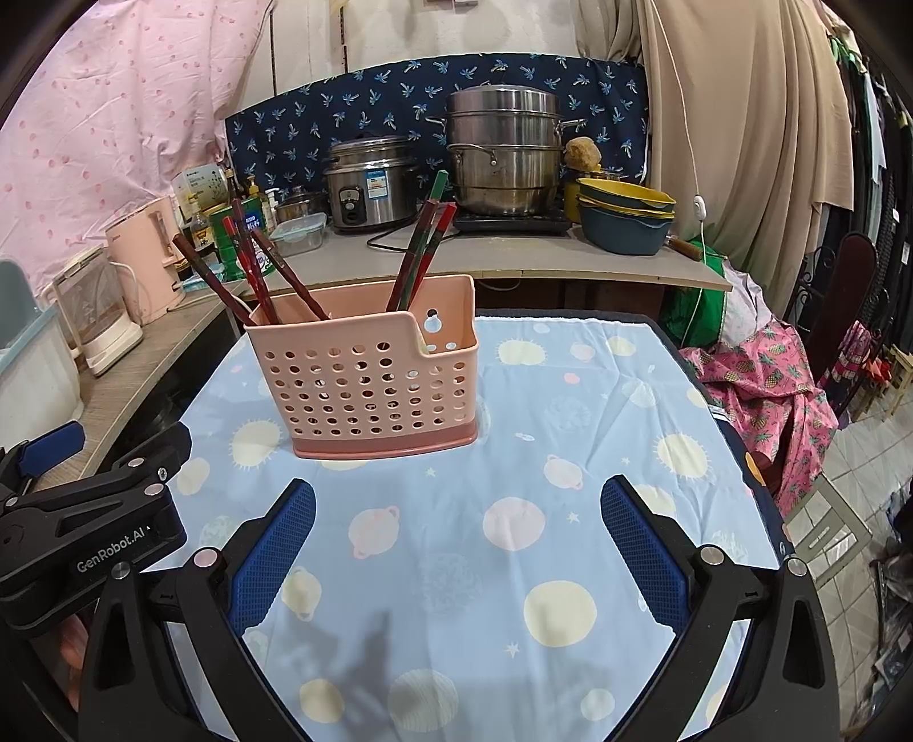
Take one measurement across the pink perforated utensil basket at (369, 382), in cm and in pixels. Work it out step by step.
Real size ~ 15.9 cm
Edges: (358, 283), (374, 457)
Size in pixels = sqrt((374 - 358)**2 + (457 - 283)**2) = 175 px
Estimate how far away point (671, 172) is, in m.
0.803
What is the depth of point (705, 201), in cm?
83.7
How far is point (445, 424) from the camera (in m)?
0.320
